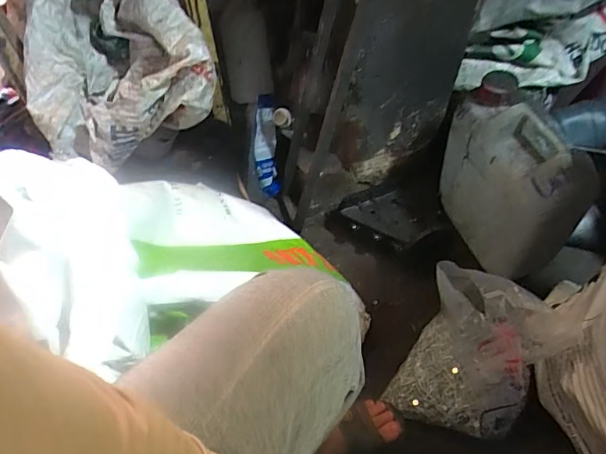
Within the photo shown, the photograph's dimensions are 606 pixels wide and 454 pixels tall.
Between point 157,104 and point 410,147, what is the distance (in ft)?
1.585

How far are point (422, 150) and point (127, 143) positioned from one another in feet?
1.824

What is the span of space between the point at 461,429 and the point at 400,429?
8.9cm

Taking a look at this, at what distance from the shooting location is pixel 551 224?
0.677 metres

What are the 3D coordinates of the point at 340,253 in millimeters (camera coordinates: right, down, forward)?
(77, 53, 927)

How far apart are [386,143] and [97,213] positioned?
0.602 m

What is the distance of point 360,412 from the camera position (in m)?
0.706

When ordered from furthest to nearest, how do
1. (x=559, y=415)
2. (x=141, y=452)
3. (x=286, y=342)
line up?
1. (x=559, y=415)
2. (x=286, y=342)
3. (x=141, y=452)

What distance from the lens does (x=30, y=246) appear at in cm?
34.7

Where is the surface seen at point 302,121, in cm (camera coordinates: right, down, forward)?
(-0.1, -19.7, 84.4)

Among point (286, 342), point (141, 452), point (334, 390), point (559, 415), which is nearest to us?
point (141, 452)

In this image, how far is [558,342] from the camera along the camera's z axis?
55.8cm

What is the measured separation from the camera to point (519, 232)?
70.3 centimetres

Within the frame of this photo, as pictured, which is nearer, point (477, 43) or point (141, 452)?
point (141, 452)

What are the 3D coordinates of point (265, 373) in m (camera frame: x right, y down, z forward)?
(-0.026, 0.101, 0.313)

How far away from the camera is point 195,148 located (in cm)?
93.5

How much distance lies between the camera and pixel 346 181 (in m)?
0.916

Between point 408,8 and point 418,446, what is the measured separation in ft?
2.090

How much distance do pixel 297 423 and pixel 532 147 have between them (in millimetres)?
533

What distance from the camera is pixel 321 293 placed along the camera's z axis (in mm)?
344

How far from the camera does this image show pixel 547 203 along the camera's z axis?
63.8 cm

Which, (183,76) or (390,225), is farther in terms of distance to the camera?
(390,225)

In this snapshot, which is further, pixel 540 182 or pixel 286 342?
pixel 540 182
